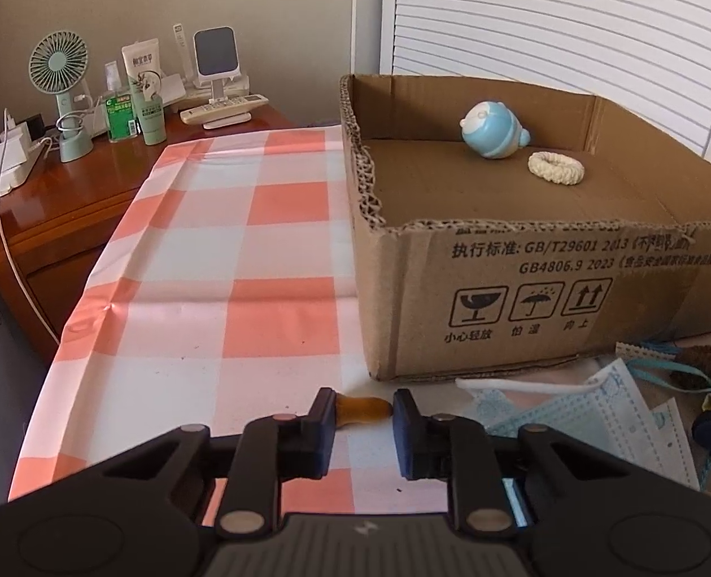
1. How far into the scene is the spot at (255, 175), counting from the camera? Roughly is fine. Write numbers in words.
Thirty-two centimetres.
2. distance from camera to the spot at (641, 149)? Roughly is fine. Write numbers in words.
Twenty-eight centimetres.
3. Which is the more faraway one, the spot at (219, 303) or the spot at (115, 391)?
The spot at (219, 303).
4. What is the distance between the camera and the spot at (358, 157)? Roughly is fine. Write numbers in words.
Sixteen centimetres.
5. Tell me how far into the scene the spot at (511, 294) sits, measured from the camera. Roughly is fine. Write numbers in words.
Fourteen centimetres.
